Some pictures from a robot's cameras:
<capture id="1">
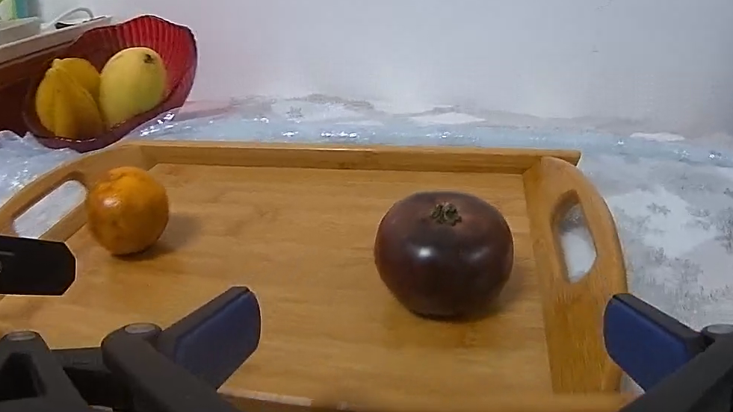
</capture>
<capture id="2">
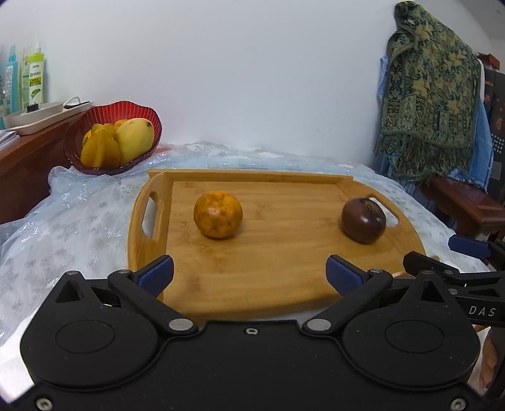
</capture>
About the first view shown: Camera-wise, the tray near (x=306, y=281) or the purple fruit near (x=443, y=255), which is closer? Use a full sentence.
Out of the tray near (x=306, y=281) and the purple fruit near (x=443, y=255), closest to the camera is the purple fruit.

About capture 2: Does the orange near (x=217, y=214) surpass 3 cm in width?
Yes.

